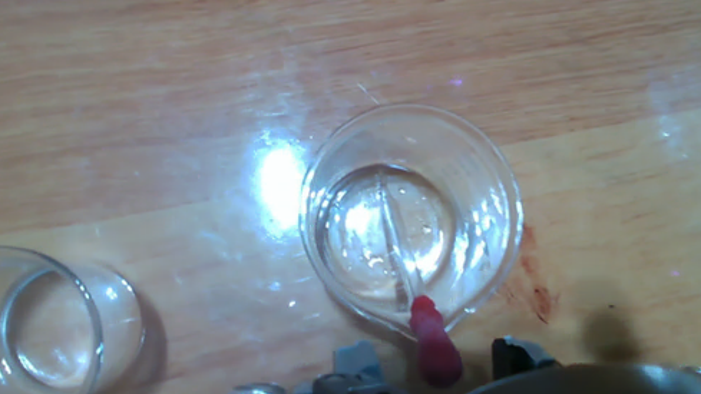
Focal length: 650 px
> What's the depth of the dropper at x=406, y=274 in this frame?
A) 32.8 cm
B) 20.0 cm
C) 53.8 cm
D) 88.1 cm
A
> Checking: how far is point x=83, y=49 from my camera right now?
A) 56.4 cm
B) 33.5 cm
B
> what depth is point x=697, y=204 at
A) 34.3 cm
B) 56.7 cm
A
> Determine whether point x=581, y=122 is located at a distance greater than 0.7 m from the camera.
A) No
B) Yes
A
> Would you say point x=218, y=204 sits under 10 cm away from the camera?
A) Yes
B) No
B
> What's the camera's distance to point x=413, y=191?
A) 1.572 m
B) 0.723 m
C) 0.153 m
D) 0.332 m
D
